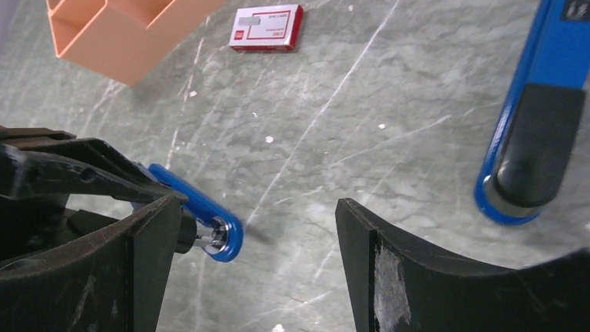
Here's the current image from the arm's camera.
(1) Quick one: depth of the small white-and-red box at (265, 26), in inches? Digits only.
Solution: 12.3
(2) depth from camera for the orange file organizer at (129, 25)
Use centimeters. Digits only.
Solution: 33.8
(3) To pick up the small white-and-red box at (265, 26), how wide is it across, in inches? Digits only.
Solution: 1.7
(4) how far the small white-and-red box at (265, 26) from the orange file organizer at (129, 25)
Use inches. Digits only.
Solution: 5.5
